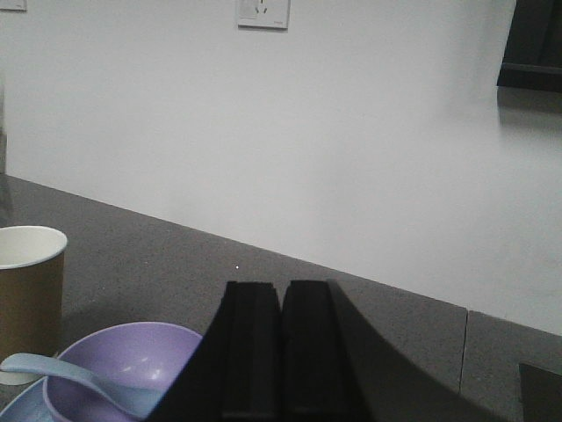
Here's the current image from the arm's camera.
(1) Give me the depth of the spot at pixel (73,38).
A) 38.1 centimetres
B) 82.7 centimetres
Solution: B
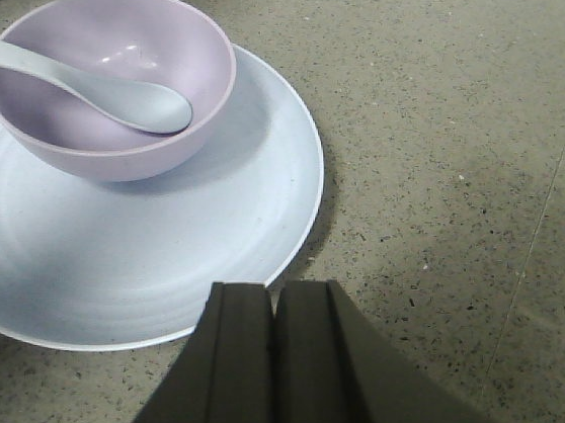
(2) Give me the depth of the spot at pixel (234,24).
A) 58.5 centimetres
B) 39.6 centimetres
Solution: B
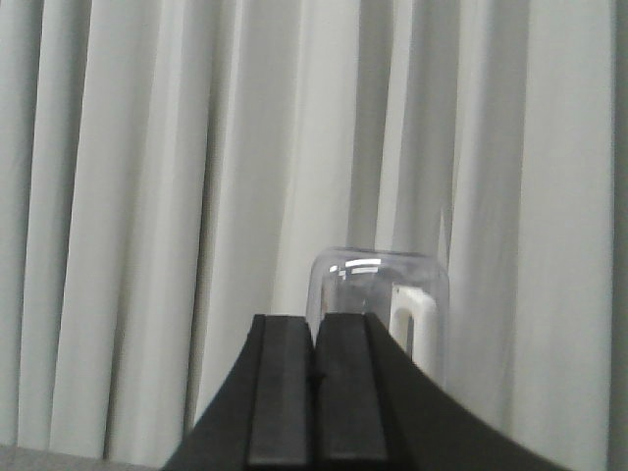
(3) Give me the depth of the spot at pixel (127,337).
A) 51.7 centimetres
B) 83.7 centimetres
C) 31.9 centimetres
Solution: B
